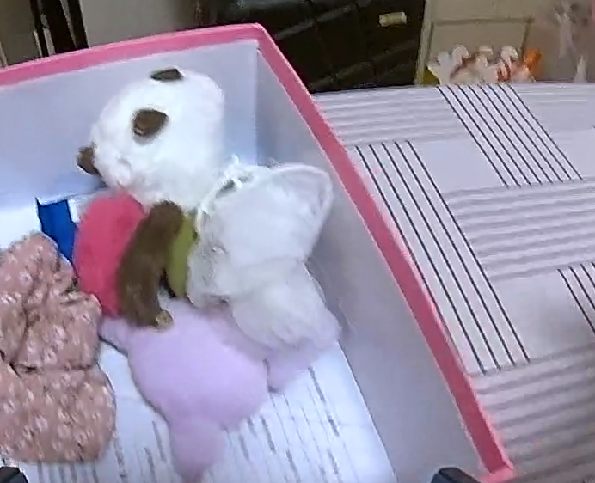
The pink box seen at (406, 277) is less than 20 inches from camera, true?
Yep.

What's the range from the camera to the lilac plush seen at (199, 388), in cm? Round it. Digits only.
29

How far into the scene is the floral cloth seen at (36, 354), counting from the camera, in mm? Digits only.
291

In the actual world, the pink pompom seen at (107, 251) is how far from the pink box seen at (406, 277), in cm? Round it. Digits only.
15

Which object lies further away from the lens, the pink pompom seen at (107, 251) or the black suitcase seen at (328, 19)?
black suitcase

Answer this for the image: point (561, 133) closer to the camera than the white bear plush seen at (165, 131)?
Nope.

